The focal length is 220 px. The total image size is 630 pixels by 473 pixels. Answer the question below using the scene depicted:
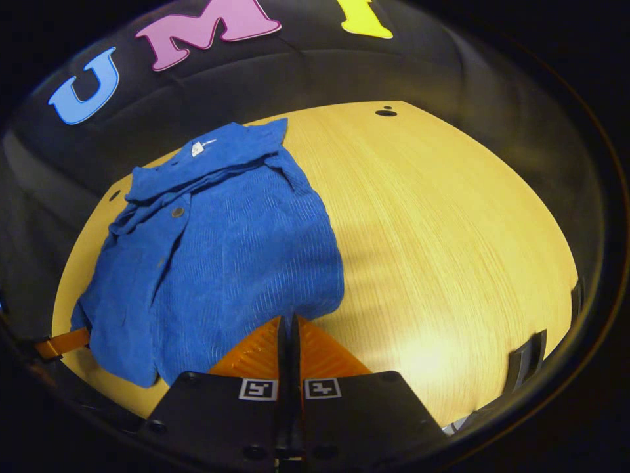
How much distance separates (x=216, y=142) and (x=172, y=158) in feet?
0.495

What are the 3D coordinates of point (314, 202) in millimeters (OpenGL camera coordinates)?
(-1, 45, -240)

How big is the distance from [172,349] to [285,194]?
0.796ft

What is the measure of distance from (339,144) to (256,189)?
181mm

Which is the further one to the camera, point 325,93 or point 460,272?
point 325,93

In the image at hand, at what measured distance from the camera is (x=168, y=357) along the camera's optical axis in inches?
5.15

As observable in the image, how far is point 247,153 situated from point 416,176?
283 millimetres

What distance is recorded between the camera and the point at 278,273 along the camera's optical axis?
0.610 ft

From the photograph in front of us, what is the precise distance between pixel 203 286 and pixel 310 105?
60.4 centimetres

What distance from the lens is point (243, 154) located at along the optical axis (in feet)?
1.100

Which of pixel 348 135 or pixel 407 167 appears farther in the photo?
pixel 348 135

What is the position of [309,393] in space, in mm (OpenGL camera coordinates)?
(1, -66, -58)

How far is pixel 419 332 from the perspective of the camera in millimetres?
144

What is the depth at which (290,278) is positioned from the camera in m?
0.182

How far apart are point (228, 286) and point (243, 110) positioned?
564 mm

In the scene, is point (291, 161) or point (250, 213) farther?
point (291, 161)

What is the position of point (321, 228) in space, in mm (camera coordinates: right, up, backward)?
(7, 9, -215)

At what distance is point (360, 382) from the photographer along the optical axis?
2.51 inches

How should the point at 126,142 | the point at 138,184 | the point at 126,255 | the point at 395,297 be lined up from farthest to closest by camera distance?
the point at 126,142 → the point at 138,184 → the point at 126,255 → the point at 395,297

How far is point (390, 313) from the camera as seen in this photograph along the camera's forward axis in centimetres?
16.0

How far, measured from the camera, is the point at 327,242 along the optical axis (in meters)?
0.205

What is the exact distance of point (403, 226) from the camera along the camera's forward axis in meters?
0.213

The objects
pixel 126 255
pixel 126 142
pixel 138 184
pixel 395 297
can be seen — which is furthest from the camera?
pixel 126 142
